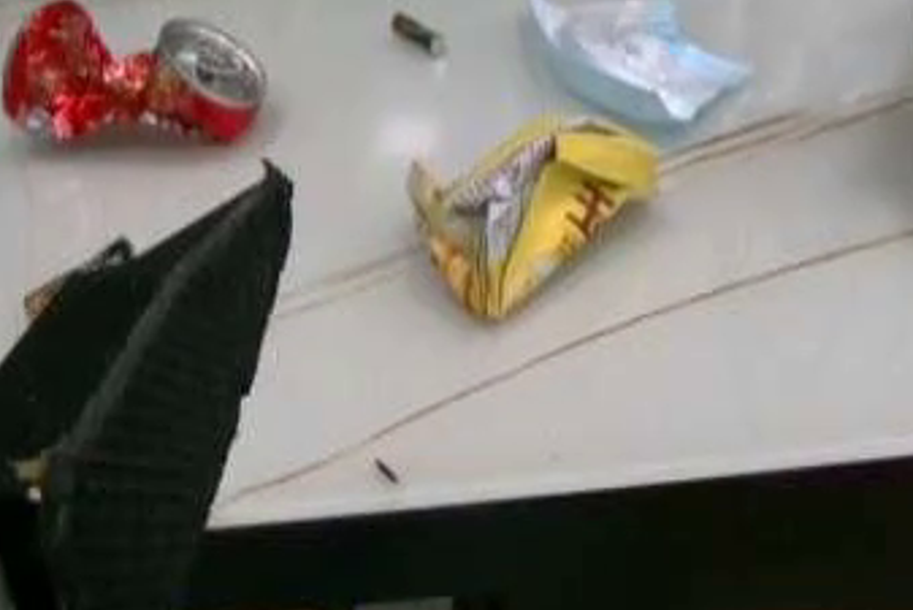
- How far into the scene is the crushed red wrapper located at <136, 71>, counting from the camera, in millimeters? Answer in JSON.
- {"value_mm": 447}
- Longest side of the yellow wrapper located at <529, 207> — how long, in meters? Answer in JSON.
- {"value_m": 0.096}
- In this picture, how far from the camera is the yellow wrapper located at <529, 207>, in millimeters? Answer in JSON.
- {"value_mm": 335}
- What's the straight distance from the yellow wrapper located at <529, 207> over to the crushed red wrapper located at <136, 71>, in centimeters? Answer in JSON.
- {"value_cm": 24.1}
